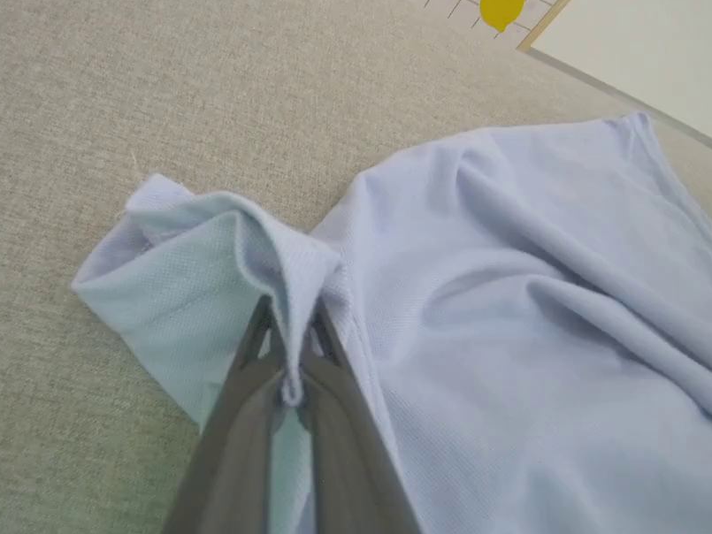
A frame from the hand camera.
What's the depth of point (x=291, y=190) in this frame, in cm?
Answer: around 18.4 centimeters
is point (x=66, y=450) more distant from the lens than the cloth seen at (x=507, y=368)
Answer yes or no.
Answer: no
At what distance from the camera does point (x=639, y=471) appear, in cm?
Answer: around 17.5 centimeters
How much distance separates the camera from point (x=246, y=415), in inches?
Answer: around 2.7 inches
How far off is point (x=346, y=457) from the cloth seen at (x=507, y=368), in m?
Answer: around 0.124 meters
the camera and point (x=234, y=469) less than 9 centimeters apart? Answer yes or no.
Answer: yes
